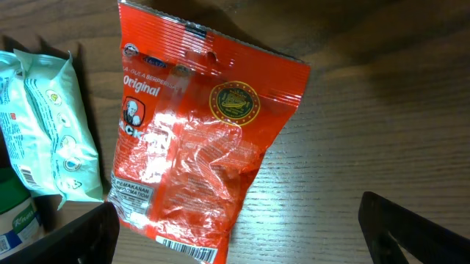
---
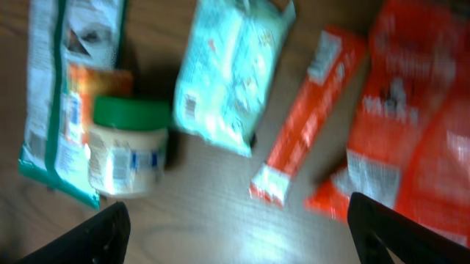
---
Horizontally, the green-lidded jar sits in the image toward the left.
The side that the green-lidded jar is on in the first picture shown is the left.
